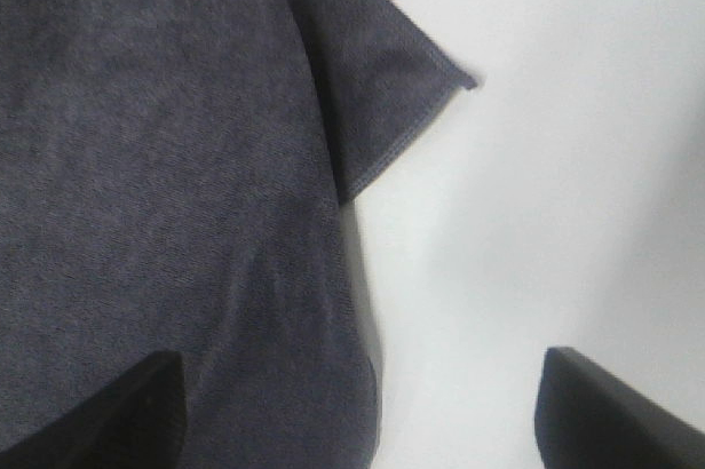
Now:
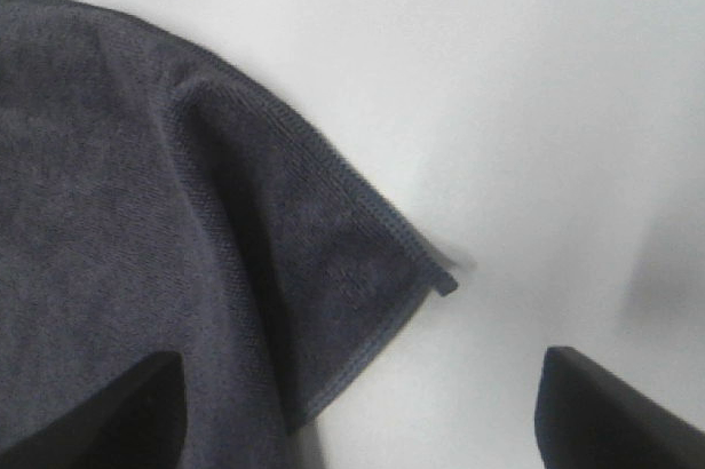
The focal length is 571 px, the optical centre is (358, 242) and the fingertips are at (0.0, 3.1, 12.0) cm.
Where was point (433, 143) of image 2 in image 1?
out of view
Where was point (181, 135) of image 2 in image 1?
out of view
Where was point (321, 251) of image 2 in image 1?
[373, 66]
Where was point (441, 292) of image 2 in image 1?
[467, 88]
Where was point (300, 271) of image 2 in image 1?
[355, 83]
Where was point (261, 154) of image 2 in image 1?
out of view
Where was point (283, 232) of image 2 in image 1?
[343, 52]
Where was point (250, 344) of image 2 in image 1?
[312, 134]
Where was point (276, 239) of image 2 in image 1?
[338, 57]
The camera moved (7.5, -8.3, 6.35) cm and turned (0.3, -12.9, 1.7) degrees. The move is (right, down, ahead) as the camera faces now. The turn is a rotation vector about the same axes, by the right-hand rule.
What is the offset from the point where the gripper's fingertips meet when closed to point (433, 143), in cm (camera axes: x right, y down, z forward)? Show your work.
In image 1: out of view, so can't triangulate
Estimated depth ≈ 17.6 cm
Right of the camera = (x - centre x) * depth / focal length = (433 - 358) * 17.6 / 571 = 2.3 cm
Down from the camera = (y - centre y) * depth / focal length = (143 - 242) * 17.6 / 571 = -3.1 cm
From the fingertips = (right, down, depth) - fingertips = (2.3, -3.1, 17.6) - (0.0, 3.1, 12.0) = (2.3, -6.2, 5.6) cm
Between the fingers? no
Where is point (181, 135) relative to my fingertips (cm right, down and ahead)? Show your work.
In image 1: out of view, so can't triangulate
Estimated depth ≈ 18.9 cm
Right of the camera = (x - centre x) * depth / focal length = (181 - 358) * 18.9 / 571 = -5.9 cm
Down from the camera = (y - centre y) * depth / focal length = (135 - 242) * 18.9 / 571 = -3.5 cm
From the fingertips = (right, down, depth) - fingertips = (-5.9, -3.5, 18.9) - (0.0, 3.1, 12.0) = (-5.9, -6.6, 6.9) cm
Between the fingers? no
